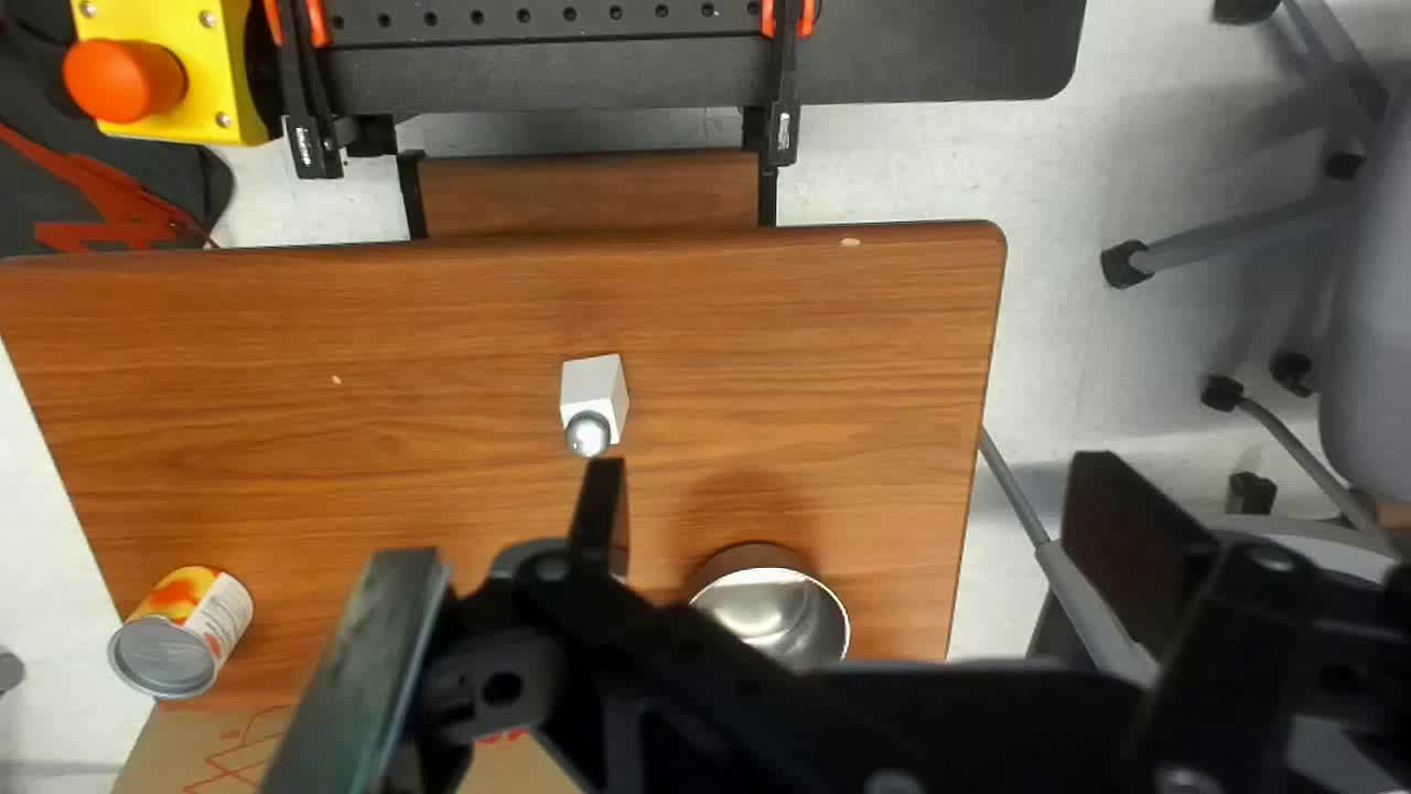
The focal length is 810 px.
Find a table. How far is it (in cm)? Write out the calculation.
Location: (330, 463)
Edge pixels: (65, 487), (974, 446)
Size in pixels = sqrt((974 - 65)**2 + (487 - 446)**2) = 910 px
Physical size ~ 58.4 cm
Depth = focal length * physical size / size in pixels = 810 * 58.4 / 910 = 52.0 cm
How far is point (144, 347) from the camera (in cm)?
47.4
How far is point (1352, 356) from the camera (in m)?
0.832
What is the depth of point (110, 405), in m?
0.489
